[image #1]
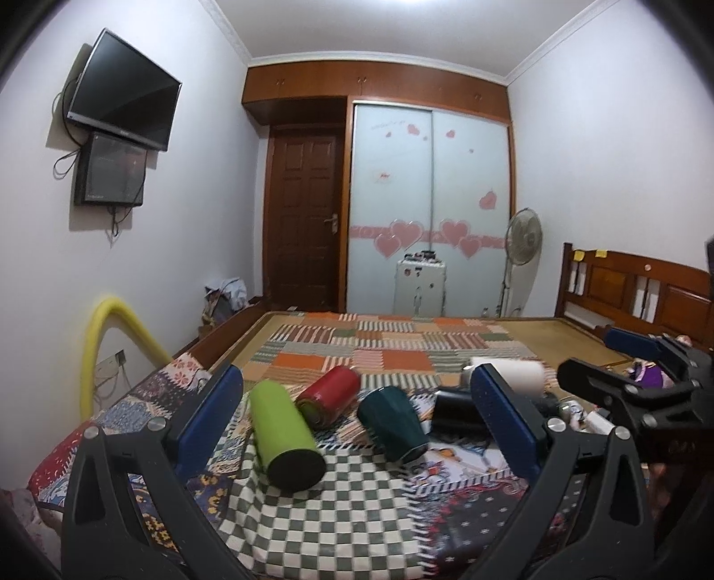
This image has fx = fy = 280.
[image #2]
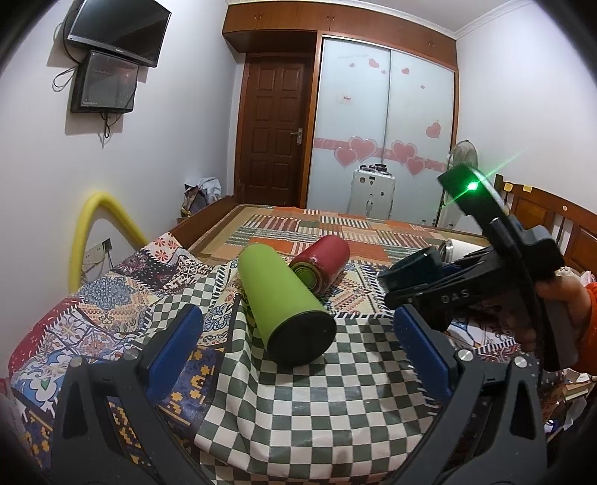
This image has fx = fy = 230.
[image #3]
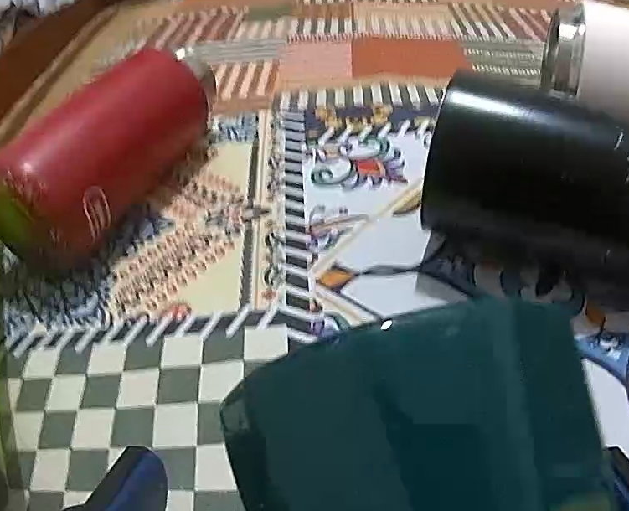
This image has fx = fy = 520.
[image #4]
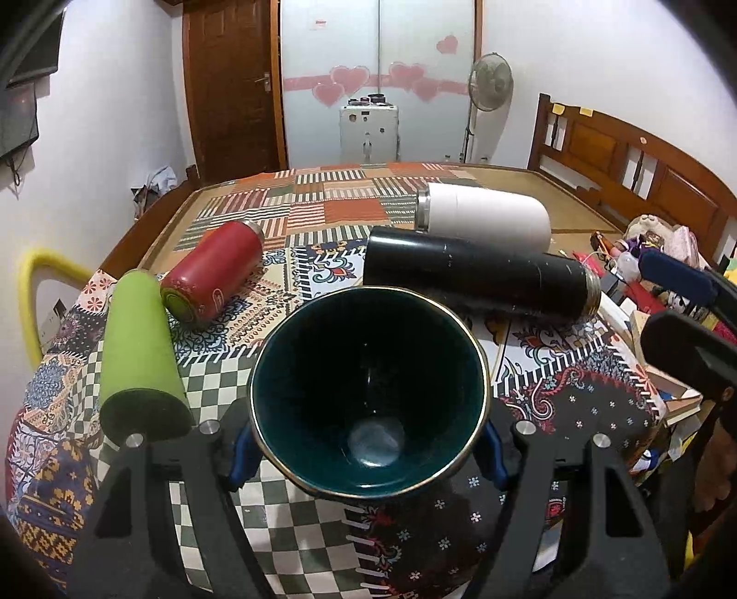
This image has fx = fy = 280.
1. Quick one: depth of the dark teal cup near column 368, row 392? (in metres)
0.13 metres
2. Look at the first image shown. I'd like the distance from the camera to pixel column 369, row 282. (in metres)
2.35 metres
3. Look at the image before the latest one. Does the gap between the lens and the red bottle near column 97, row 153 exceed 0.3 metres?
no
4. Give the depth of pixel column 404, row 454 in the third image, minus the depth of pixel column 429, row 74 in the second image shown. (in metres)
-1.57 metres
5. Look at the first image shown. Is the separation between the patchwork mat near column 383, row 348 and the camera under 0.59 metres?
no
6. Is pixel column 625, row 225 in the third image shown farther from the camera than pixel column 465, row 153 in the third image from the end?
no
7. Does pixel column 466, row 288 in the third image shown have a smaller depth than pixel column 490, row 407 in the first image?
no
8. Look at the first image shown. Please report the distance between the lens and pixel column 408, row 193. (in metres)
2.20 metres
